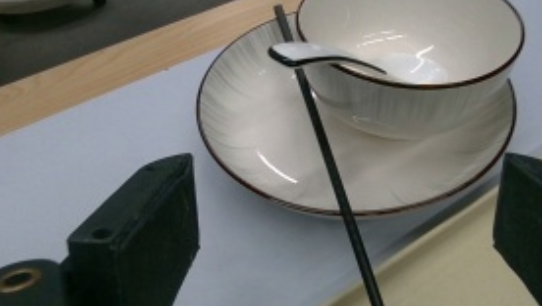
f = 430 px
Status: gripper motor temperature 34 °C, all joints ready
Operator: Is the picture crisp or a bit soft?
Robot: A bit soft
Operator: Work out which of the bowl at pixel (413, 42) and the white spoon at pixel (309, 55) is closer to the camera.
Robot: the white spoon
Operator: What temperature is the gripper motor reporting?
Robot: 34 °C
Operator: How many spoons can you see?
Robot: Just one
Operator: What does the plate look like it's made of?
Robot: It looks like glazed ceramic.
